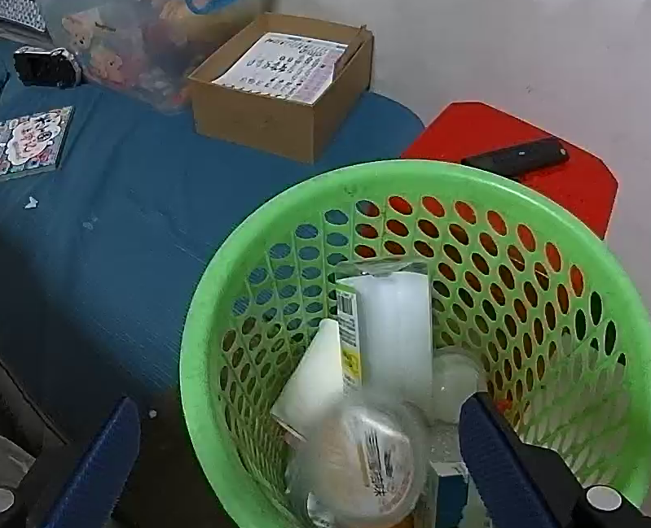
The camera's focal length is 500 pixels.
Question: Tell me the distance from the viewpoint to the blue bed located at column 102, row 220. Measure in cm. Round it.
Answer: 65

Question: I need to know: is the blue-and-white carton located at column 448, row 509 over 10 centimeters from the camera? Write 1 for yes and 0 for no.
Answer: 1

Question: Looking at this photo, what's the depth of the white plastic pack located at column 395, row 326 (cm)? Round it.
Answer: 33

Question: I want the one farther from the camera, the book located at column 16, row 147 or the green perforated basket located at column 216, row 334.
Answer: book

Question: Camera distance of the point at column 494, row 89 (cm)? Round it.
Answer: 74

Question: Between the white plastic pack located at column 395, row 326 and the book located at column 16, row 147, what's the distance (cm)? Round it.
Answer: 77

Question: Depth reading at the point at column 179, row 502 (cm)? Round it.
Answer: 41

